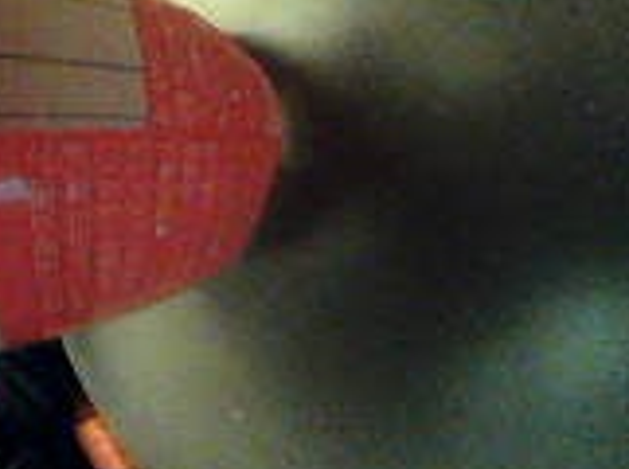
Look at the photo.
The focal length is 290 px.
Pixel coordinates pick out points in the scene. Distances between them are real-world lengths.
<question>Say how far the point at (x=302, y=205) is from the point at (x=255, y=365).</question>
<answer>about 6.2 cm</answer>
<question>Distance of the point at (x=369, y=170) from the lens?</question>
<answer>about 7.2 cm</answer>
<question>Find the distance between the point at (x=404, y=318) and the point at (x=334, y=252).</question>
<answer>about 2.5 cm</answer>
